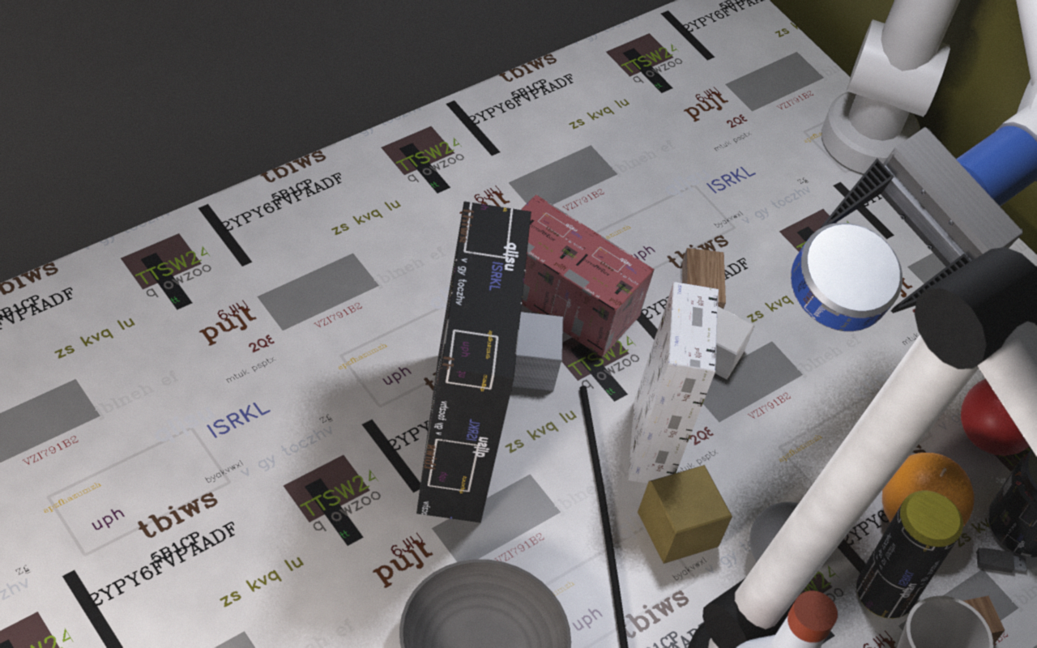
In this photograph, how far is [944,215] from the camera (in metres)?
1.419

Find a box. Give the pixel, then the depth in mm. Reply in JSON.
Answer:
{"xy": [475, 361], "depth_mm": 1346}

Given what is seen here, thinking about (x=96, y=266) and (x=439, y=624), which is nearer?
(x=439, y=624)

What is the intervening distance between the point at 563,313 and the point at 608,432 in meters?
0.125

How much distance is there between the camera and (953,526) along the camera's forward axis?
1417 millimetres

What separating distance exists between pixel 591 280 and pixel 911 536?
1.249ft

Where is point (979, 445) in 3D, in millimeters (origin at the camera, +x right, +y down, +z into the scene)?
(428, 113, 1613)

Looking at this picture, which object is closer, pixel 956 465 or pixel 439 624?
pixel 439 624

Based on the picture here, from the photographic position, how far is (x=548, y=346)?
157.9 cm

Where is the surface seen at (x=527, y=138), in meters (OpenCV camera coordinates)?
(0.010, -0.193, 1.801)

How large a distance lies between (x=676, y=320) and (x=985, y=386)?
0.345m

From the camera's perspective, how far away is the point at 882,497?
155.0 cm

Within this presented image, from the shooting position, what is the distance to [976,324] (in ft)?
3.209

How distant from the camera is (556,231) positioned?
5.353 feet

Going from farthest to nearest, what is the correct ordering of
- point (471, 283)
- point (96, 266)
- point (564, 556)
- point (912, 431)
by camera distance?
point (96, 266)
point (564, 556)
point (471, 283)
point (912, 431)

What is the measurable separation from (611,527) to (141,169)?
1.782 feet

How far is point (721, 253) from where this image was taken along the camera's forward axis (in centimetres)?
171.0

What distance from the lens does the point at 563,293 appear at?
5.301ft
